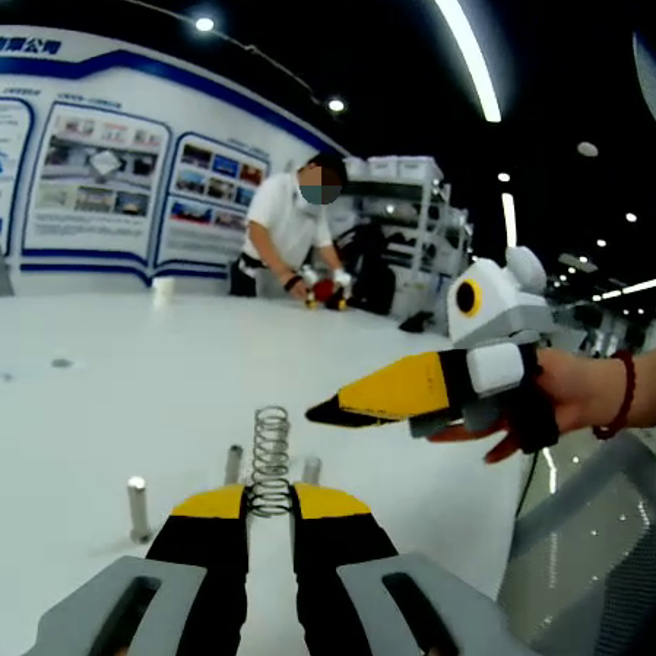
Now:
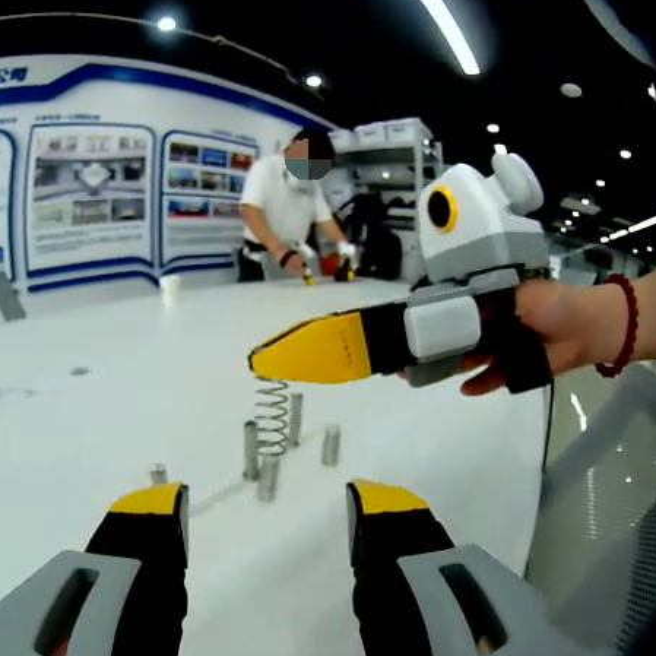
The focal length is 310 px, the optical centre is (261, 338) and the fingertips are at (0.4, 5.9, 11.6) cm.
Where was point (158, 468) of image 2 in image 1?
[137, 483]
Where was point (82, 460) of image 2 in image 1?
[57, 460]
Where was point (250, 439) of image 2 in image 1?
[233, 463]
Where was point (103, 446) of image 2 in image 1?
[79, 447]
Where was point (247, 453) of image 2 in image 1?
[228, 476]
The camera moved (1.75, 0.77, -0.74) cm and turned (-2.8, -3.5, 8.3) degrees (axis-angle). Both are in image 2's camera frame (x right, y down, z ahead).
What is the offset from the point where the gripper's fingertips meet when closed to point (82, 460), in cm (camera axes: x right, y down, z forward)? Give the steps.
In image 1: (57, 460)
Lens distortion: too large to triangulate
Depth ≈ 25.8 cm
Right of the camera ≈ -18.0 cm
Down from the camera ≈ 12.3 cm
From the fingertips = (right, down, depth) − fingertips = (-18.0, 12.3, 25.8) − (0.4, 5.9, 11.6) = (-18.4, 6.4, 14.2) cm
Between the fingers? no
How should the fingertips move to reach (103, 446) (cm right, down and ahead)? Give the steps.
In image 1: (79, 447)
Lens distortion: too large to triangulate
Depth ≈ 28.5 cm
Right of the camera ≈ -16.8 cm
Down from the camera ≈ 11.4 cm
From the fingertips = (right, down, depth) − fingertips = (-16.8, 11.4, 28.5) − (0.4, 5.9, 11.6) = (-17.2, 5.5, 16.9) cm
Between the fingers? no
